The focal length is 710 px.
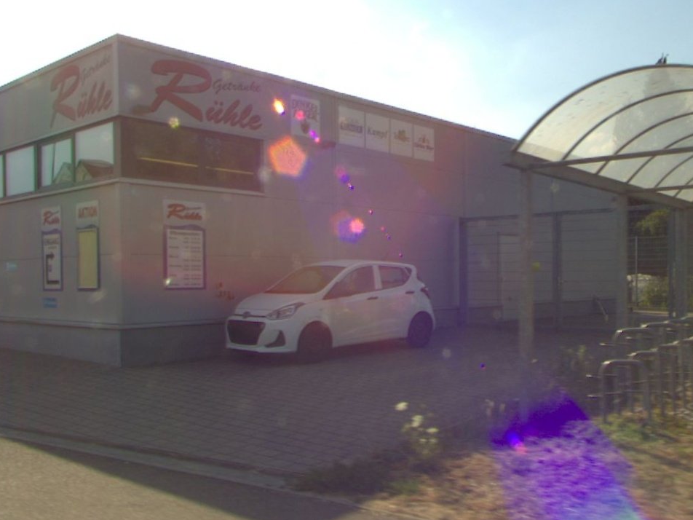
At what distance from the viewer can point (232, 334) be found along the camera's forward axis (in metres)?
11.0

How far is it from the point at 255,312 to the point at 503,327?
22.4ft

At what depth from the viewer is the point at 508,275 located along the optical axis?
18078 mm

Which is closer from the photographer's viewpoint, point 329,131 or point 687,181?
point 687,181

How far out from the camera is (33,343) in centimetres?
1305

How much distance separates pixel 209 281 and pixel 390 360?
3292mm

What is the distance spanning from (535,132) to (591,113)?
2.11 ft

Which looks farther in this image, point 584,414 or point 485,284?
point 485,284

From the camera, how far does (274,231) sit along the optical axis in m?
12.9

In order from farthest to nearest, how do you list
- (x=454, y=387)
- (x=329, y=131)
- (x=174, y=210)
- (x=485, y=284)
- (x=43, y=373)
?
(x=485, y=284) > (x=329, y=131) > (x=174, y=210) > (x=43, y=373) > (x=454, y=387)

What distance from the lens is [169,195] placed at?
1149 cm

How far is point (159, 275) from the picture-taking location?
11.3m

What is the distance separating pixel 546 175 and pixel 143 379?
5879 mm

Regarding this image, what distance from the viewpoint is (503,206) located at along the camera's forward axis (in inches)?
710

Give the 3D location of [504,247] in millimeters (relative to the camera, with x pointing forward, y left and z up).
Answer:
(18031, -4053, 296)

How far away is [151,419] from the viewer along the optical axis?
758 centimetres

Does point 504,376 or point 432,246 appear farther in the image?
point 432,246

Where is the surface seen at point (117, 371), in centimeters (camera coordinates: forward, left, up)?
(1034, 316, -150)

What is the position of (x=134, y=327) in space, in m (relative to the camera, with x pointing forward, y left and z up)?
(10.91, 3.09, -0.96)

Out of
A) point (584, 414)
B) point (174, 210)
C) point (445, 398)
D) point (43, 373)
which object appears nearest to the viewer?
point (584, 414)

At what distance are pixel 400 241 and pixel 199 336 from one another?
17.1 feet

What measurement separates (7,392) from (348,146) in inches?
290

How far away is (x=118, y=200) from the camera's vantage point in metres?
10.9
